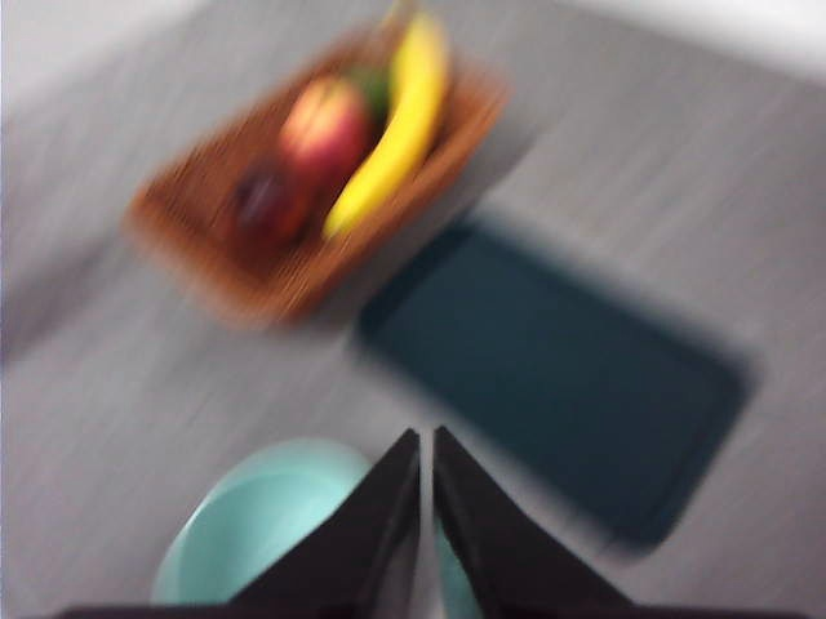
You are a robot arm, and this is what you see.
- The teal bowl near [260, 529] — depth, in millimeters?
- The depth is 361 mm.
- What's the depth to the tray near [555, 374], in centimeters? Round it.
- I'd estimate 43 cm.
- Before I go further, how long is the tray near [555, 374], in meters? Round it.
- About 0.27 m, I think.
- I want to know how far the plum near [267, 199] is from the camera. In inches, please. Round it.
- 19 in, roughly.
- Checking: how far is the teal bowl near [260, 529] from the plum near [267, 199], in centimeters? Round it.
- They're about 25 cm apart.
